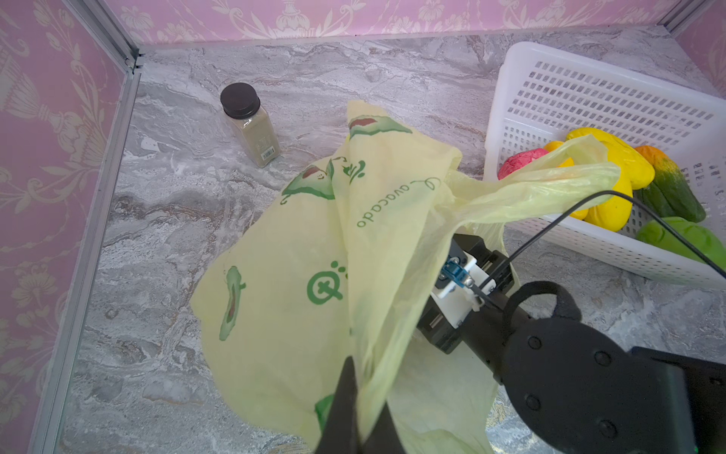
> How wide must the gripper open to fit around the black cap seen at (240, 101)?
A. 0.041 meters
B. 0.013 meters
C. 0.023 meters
A. 0.041 meters
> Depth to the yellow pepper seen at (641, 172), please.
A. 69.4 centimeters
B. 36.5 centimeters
B. 36.5 centimeters
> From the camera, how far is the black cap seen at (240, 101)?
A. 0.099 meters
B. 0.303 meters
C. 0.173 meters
B. 0.303 meters
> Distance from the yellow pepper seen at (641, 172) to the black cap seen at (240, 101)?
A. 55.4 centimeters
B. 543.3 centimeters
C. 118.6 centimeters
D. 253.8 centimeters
A. 55.4 centimeters
